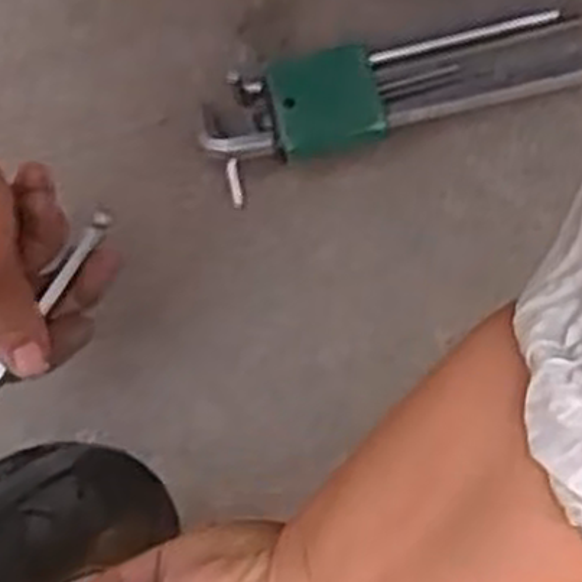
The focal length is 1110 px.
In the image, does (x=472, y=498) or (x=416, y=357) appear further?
(x=416, y=357)

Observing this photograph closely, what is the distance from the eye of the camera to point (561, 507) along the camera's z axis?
0.661 feet

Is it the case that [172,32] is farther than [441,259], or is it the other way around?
[172,32]

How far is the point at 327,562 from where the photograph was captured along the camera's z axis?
0.742 ft

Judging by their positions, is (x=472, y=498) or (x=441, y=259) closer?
(x=472, y=498)

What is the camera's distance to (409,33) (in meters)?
0.546

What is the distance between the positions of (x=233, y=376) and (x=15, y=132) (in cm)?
16.7

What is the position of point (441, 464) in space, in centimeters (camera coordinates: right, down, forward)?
(3.0, 3.5, 22.0)

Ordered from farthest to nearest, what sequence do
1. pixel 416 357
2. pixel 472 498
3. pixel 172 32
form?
pixel 172 32 → pixel 416 357 → pixel 472 498

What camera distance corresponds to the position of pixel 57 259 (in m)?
0.482

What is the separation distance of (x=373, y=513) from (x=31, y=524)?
0.164 metres

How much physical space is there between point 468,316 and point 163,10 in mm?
220

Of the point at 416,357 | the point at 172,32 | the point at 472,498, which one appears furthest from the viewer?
the point at 172,32

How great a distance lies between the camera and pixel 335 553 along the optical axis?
0.226 meters

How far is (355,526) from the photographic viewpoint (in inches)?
8.92

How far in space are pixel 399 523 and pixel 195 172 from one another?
35.0cm

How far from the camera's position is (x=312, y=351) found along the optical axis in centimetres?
51.8

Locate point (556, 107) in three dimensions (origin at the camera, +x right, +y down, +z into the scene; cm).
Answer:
(12.7, -8.7, 52.6)

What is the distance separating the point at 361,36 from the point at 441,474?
362mm

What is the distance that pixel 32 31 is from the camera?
1.905 ft

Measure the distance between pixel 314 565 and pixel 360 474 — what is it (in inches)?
0.83

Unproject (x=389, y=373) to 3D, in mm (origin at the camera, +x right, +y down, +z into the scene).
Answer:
(45, 38, 507)

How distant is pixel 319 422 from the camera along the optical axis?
50.4cm
